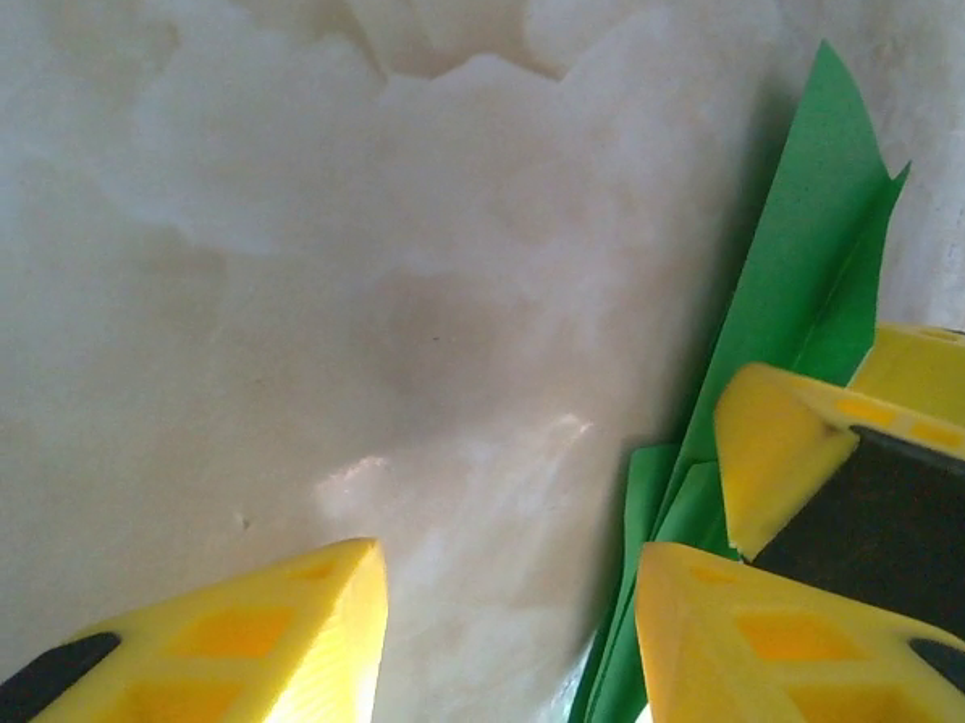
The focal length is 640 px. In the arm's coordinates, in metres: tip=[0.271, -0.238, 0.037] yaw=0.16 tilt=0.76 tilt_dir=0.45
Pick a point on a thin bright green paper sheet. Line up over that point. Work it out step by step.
Thin bright green paper sheet: at (802, 309)
Where the gripper would land: (417, 510)
Error right in the picture ≈ 0.120 m
Error up in the picture ≈ 0.021 m
Picture right, in the arm's axes = (cos(yaw), sin(yaw)) = (cos(0.16), sin(0.16)) = (0.987, 0.159)
Picture up, in the arm's axes = (-sin(yaw), cos(yaw)) = (-0.159, 0.987)
Move = error right * picture right + error up * picture up = 0.120 * (0.987, 0.159) + 0.021 * (-0.159, 0.987) = (0.115, 0.040) m
New position = tip + move = (0.271, -0.238) + (0.115, 0.040) = (0.386, -0.198) m
Distance to move = sqrt(0.115^2 + 0.040^2) = 0.122 m
Lined up to begin with (within 0.02 m)? 0.122 >= 0.02, so no
